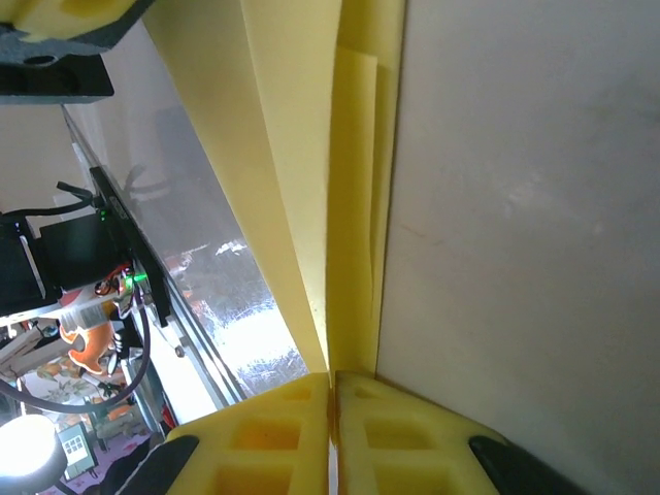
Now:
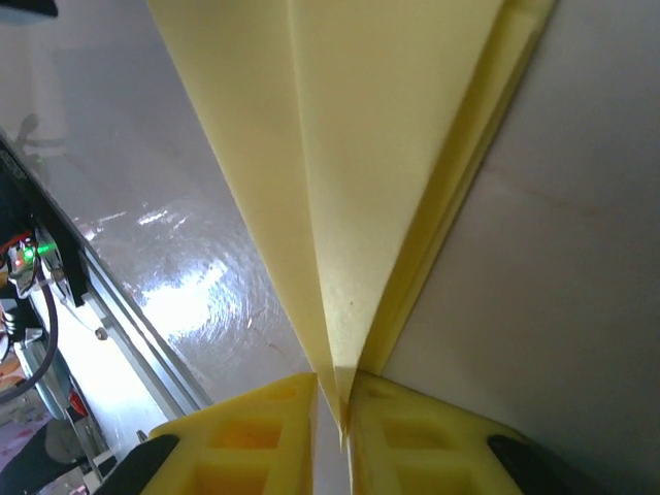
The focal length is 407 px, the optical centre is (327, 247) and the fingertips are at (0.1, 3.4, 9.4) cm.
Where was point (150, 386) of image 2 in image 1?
[215, 399]
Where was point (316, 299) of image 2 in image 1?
[304, 308]
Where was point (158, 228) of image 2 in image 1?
[228, 257]
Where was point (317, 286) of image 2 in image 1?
[305, 298]
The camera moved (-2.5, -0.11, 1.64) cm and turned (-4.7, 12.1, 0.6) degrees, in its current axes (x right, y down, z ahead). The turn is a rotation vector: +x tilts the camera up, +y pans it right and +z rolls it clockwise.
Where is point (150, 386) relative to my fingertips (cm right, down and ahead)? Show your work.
In image 1: (215, 399)
Lens distortion: small
Without the rotation = (215, 399) rotated by (4.7, -12.1, -0.6) degrees = (122, 375)
Disparity in x = 122 - 150 = -28 px
Pixels from centre = 122 - 327 = -205 px
Depth = (focal length * move right - pixels from centre * move ahead) / disparity = (407 * (-2.5) - (-205) * 1.64) / (-28) = (-1017.5 - (-336.2)) / (-28) = -681.3 / (-28) = 24.3 cm
Right of the camera: about -10.8 cm
Down from the camera: about 8.4 cm
Offset = (right, down, depth) - fingertips = (-10.8, 8.4, 24.3) - (0.1, 3.4, 9.4) = (-10.9, 5.0, 14.9) cm
Between the fingers? no
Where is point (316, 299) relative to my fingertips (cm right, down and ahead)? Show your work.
In image 1: (304, 308)
Lens distortion: small
Without the rotation = (304, 308) rotated by (4.7, -12.1, -0.6) degrees = (216, 276)
Disparity in x = 216 - 316 = -100 px
Pixels from centre = 216 - 327 = -111 px
Depth = (focal length * move right - pixels from centre * move ahead) / disparity = (407 * (-2.5) - (-111) * 1.64) / (-100) = (-1017.5 - (-182.04)) / (-100) = -835.46 / (-100) = 8.4 cm
Right of the camera = (x - centre x) * depth / focal length = (316 - 327) * 8.4 / 407 = -0.2 cm
Down from the camera = (y - centre y) * depth / focal length = (299 - 247) * 8.4 / 407 = 1.1 cm
Offset = (right, down, depth) - fingertips = (-0.2, 1.1, 8.4) - (0.1, 3.4, 9.4) = (-0.3, -2.3, -1.0) cm
Between the fingers? no
